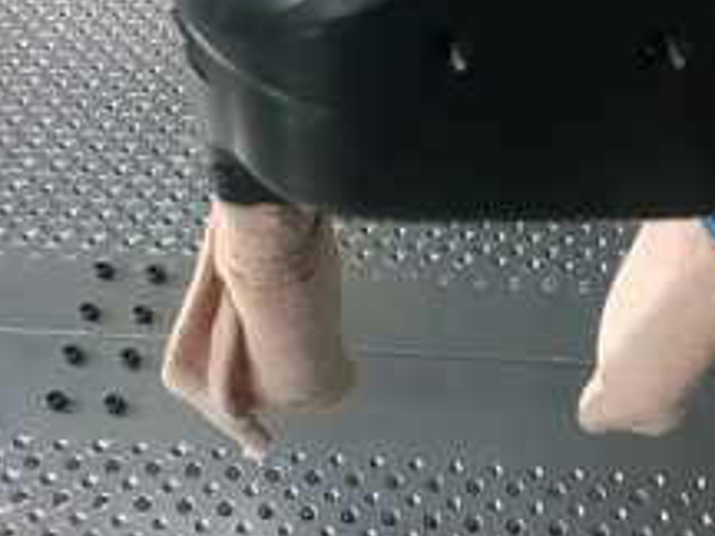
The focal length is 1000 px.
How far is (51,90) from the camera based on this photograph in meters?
0.71

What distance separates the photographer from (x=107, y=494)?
0.50 meters

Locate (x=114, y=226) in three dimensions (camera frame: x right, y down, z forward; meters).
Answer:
(-0.148, -0.025, 0.625)

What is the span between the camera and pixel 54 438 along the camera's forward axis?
52.4cm

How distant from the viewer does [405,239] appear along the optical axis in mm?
608

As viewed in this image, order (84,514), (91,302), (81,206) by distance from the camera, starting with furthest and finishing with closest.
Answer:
(81,206)
(91,302)
(84,514)

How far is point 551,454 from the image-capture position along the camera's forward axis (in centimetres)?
50.3

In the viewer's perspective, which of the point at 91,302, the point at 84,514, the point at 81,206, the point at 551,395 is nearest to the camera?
the point at 84,514

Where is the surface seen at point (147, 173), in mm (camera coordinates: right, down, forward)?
(-134, -60, 655)

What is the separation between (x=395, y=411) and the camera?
52.5 centimetres

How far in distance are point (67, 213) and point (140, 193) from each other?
0.148 feet

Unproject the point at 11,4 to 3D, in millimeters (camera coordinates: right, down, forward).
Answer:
(-258, -196, 782)

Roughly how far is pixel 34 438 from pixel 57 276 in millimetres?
112

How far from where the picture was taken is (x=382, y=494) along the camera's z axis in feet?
1.62

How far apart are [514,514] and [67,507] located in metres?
0.22

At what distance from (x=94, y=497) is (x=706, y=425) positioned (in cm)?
31.2

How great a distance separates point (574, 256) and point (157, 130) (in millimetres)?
289

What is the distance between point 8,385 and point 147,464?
0.313 ft

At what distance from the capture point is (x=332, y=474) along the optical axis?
1.645 ft

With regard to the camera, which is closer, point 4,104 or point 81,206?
point 81,206

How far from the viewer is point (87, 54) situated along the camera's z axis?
74.0cm

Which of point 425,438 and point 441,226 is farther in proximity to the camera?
point 441,226
